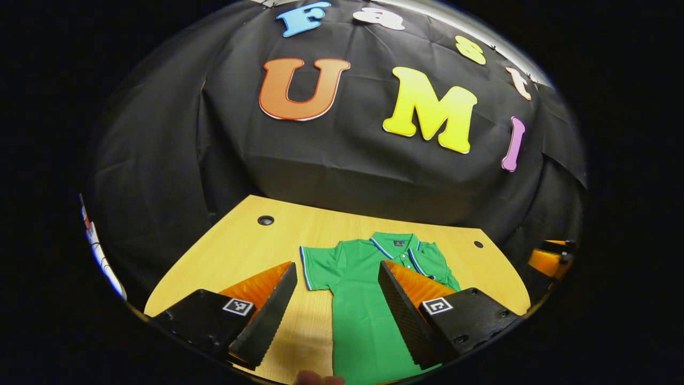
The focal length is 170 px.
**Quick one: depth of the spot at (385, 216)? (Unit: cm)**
62.0 cm.

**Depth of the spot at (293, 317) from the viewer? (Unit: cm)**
22.0 cm.

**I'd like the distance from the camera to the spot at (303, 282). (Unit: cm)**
30.6 cm.

